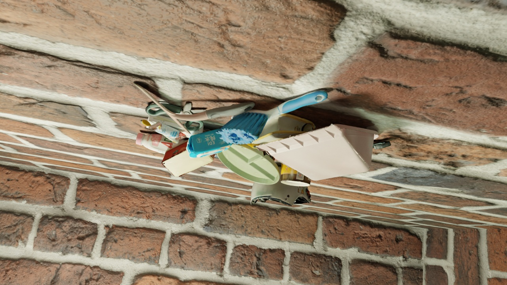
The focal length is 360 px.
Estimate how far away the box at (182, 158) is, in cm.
117.6
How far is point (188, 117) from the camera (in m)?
0.84
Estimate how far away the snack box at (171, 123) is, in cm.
107.1
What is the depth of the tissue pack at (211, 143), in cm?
106.4
